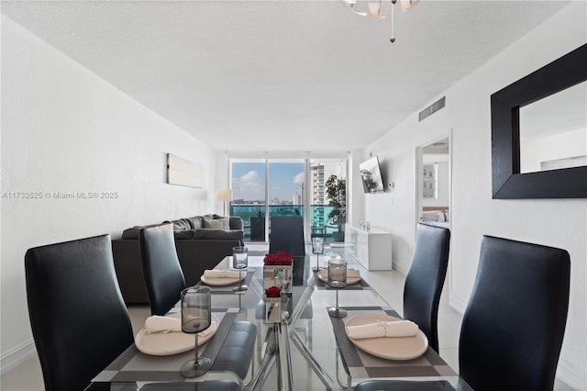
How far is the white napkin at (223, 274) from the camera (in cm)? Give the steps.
Edge pixels: (203, 274), (239, 274)
Real size ≈ 23.3 cm
Size in the image = 239 − 203 = 36 px
Focal length ≈ 300 px
Distance = focal length × real size / size in the image = 300 × 23.3 / 36 = 194.2 cm
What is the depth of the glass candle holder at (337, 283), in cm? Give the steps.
Edge pixels: (337, 258), (337, 317)
Real size ≈ 30.7 cm
Size in the image = 317 − 258 = 59 px
Distance = focal length × real size / size in the image = 300 × 30.7 / 59 = 156.1 cm
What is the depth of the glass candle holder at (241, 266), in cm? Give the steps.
Edge pixels: (240, 245), (240, 291)
Real size ≈ 30.3 cm
Size in the image = 291 − 245 = 46 px
Distance = focal length × real size / size in the image = 300 × 30.3 / 46 = 197.6 cm
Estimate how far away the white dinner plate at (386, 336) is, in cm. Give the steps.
Edge pixels: (344, 324), (428, 348)
Real size ≈ 31.5 cm
Size in the image = √((428 − 344)² + (348 − 324)²) = 87 px
Distance = focal length × real size / size in the image = 300 × 31.5 / 87 = 108.6 cm
